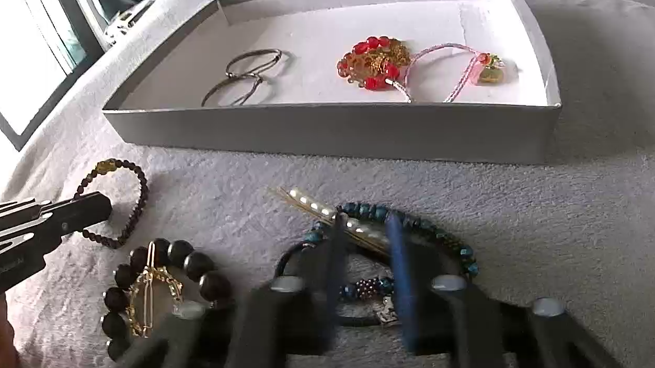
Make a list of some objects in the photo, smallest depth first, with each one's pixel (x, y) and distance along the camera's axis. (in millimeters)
black beaded bracelet: [366, 289], 112 mm
black beaded bracelet: [214, 288], 113 mm
blue beaded bracelet: [363, 211], 137 mm
dark red beaded bracelet: [104, 167], 164 mm
pink braided bracelet: [479, 61], 189 mm
red beaded bracelet: [371, 61], 203 mm
silver bangle: [253, 74], 227 mm

